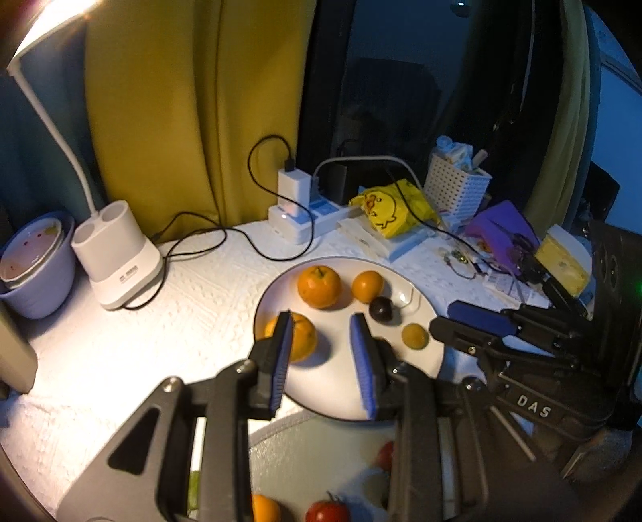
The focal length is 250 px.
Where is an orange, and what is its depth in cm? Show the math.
Location: (319, 283)
Endpoints: (297, 287), (341, 287)
Apparent size = 341 - 297 = 44 px
Actual size ~ 4.3 cm
Distance from the camera = focal length * actual size / apparent size = 250 * 4.3 / 44 = 24.4 cm
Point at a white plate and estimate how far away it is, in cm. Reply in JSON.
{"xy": [322, 383], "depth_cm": 18.9}
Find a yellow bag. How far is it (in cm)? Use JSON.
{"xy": [386, 211], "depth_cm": 32.8}
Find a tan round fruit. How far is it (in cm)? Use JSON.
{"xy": [415, 337], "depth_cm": 21.3}
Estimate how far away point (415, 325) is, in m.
0.220
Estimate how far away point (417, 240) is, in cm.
36.3
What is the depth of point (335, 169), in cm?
34.4
